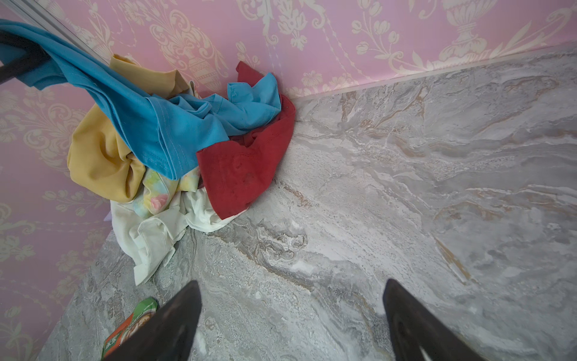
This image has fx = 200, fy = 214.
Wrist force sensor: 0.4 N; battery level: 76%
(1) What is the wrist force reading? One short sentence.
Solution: The wrist force sensor reads 0.4 N.
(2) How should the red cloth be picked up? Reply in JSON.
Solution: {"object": "red cloth", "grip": "pinch a loose fold", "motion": "lift slowly so other cloths aren't dragged along"}
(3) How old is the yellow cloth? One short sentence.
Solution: I can't tell the yellow cloth's age from a photo.
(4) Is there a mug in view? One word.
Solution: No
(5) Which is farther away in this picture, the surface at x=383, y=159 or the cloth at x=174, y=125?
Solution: The surface at x=383, y=159, I'd say.
